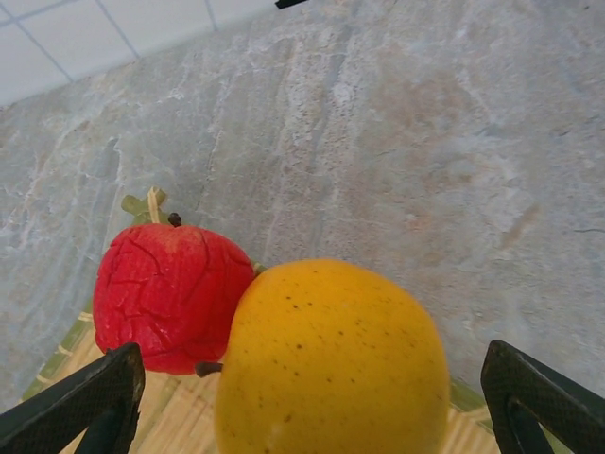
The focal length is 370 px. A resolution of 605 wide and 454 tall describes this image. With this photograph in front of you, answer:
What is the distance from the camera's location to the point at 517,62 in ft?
0.69

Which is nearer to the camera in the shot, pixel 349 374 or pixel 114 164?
pixel 349 374

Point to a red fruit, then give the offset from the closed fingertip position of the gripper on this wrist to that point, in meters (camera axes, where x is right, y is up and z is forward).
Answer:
[170,292], offset (-0.049, 0.012, 0.033)

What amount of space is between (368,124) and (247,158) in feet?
0.24

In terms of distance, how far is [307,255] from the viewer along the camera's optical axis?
192mm

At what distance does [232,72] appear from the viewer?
0.25 meters

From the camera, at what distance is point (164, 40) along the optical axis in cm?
28.7

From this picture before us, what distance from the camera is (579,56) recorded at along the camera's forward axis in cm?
20.5

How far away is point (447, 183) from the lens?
193 millimetres

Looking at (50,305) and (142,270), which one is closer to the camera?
(142,270)

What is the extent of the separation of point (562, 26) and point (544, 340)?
7.16 inches

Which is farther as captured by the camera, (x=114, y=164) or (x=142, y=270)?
(x=114, y=164)

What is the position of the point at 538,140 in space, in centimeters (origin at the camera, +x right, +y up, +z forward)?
(12.2, 4.6, 19.2)

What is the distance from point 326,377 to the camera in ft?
0.29

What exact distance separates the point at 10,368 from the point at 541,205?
29.2 cm

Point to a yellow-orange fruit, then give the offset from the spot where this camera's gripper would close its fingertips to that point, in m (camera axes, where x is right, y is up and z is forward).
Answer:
(332, 364), offset (0.004, 0.001, -0.004)

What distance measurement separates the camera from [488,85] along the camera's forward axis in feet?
0.69

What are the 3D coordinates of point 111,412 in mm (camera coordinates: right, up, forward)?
(-44, -42, 82)

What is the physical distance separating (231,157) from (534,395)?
192mm
